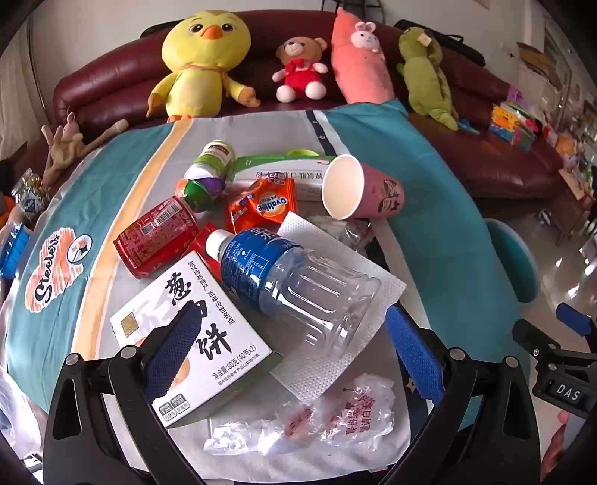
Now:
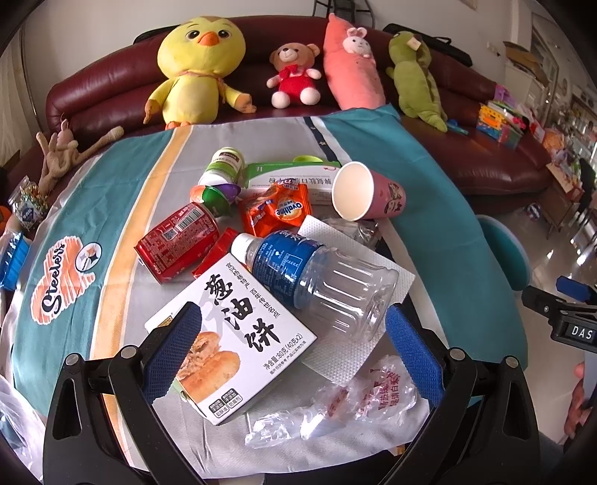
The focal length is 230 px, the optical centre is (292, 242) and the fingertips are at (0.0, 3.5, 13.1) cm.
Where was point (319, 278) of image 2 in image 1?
[284, 283]
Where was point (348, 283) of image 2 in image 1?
[316, 291]
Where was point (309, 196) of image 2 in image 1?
[295, 191]
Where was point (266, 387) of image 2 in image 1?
[217, 396]
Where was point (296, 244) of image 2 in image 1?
[265, 243]
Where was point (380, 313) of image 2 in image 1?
[353, 327]
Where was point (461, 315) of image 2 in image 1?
[457, 327]
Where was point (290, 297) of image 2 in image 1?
[255, 301]
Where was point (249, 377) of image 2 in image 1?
[198, 384]
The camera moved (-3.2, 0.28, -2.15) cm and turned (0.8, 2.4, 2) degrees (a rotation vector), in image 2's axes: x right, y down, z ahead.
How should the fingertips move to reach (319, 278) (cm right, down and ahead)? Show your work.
Same point in image 1: (284, 283)
Lens distortion: small
Corrected for the turn = (284, 283) rotated by (-0.8, -2.4, -2) degrees = (276, 287)
Disparity in x = 276 − 319 = -43 px
Pixels from centre = 276 − 292 = -16 px
Depth = (focal length × move right − pixels from centre × move ahead) / disparity = (230 × (-3.2) − (-16) × (-2.15)) / (-43) = (-736 − 34.4) / (-43) = -770.4 / (-43) = 17.9 cm
Right of the camera = (x − centre x) × depth / focal length = (319 − 292) × 17.9 / 230 = 2.1 cm
Down from the camera = (y − centre y) × depth / focal length = (278 − 242) × 17.9 / 230 = 2.8 cm
Offset = (right, down, depth) − fingertips = (2.1, 2.8, 17.9) − (0.0, 3.5, 13.1) = (2.1, -0.7, 4.8) cm
Would the fingertips close on that exact spot? no
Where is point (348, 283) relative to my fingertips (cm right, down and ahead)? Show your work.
Same point in image 1: (316, 291)
Lens distortion: small
Corrected for the turn = (316, 291) rotated by (-0.8, -2.4, -2) degrees = (308, 293)
Disparity in x = 308 − 348 = -40 px
Pixels from centre = 308 − 292 = 16 px
Depth = (focal length × move right − pixels from centre × move ahead) / disparity = (230 × (-3.2) − 16 × (-2.15)) / (-40) = (-736 − (-34.4)) / (-40) = -701.6 / (-40) = 17.5 cm
Right of the camera = (x − centre x) × depth / focal length = (348 − 292) × 17.5 / 230 = 4.3 cm
Down from the camera = (y − centre y) × depth / focal length = (283 − 242) × 17.5 / 230 = 3.1 cm
Offset = (right, down, depth) − fingertips = (4.3, 3.1, 17.5) − (0.0, 3.5, 13.1) = (4.3, -0.4, 4.4) cm
Would the fingertips close on that exact spot? no
